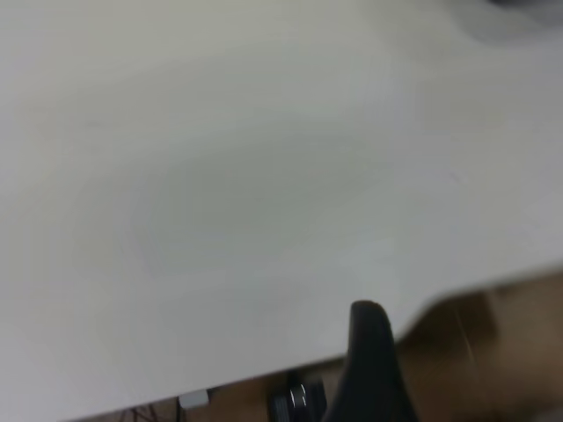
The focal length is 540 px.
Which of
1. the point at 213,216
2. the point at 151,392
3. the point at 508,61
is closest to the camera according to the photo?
the point at 151,392

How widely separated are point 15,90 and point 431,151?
0.35m

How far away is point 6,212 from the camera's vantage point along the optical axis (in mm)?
425

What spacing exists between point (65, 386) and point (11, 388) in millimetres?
38

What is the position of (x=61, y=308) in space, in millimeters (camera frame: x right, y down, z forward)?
(-168, 67, 403)

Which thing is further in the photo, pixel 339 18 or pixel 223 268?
pixel 339 18

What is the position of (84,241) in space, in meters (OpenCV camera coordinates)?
(-0.157, 0.018, 0.418)

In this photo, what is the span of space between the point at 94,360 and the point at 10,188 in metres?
0.15

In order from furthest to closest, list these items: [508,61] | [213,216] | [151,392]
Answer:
[508,61], [213,216], [151,392]

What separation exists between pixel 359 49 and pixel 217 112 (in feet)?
0.44

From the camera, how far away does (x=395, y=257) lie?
1.356 ft

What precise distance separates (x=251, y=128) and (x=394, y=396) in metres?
0.38

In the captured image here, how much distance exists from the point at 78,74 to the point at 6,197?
0.389ft

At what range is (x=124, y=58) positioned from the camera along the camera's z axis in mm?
464

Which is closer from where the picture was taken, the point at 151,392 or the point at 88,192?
the point at 151,392

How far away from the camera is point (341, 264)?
41.1 cm

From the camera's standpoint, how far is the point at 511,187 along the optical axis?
0.43 metres

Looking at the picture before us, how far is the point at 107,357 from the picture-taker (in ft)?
1.29

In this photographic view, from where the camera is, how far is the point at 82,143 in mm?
442

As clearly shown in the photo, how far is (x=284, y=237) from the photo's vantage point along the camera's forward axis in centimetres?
41.8

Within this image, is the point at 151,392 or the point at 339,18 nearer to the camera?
the point at 151,392

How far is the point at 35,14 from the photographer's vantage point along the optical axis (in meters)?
0.47

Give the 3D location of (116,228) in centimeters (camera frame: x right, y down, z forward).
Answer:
(-13.3, 0.8, 42.1)
